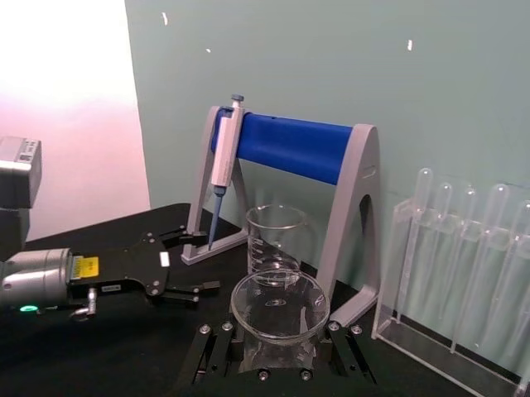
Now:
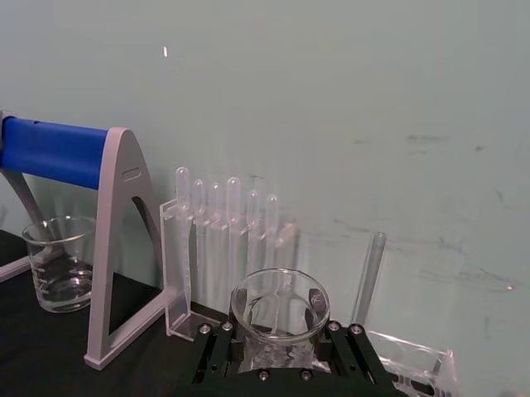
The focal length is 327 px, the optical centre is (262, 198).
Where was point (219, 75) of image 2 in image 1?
[482, 68]
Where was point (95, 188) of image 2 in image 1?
[333, 182]
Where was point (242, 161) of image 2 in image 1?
[493, 166]
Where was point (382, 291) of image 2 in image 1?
out of view
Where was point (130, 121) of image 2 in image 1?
[353, 119]
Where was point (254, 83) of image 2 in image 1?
out of view
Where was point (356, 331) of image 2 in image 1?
on the gripper
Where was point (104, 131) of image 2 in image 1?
[348, 128]
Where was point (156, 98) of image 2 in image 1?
[389, 95]
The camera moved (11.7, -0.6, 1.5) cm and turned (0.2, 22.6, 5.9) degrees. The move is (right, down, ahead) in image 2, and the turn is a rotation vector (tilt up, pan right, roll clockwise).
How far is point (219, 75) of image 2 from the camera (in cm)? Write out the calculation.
Same point in image 1: (482, 68)
Lens distortion: small
With the camera's turn undone = (482, 68) rotated by (-0.2, -22.6, -5.9) degrees = (316, 76)
Disparity in x = 316 − 219 = 97 px
Pixels from centre = 316 − 262 = 54 px
Depth = (focal length × move right − pixels from centre × move ahead) / disparity = (327 × 11.7 − 54 × 1.5) / 97 = (3825.9 − 81) / 97 = 3744.9 / 97 = 38.6 cm
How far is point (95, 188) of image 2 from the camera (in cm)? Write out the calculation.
Same point in image 1: (333, 182)
Lens distortion: small
With the camera's turn undone = (333, 182) rotated by (-0.2, -22.6, -5.9) degrees = (201, 183)
Disparity in x = 201 − 95 = 106 px
Pixels from centre = 201 − 262 = -61 px
Depth = (focal length × move right − pixels from centre × move ahead) / disparity = (327 × 11.7 − (-61) × 1.5) / 106 = (3825.9 − (-91.5)) / 106 = 3917.4 / 106 = 37.0 cm
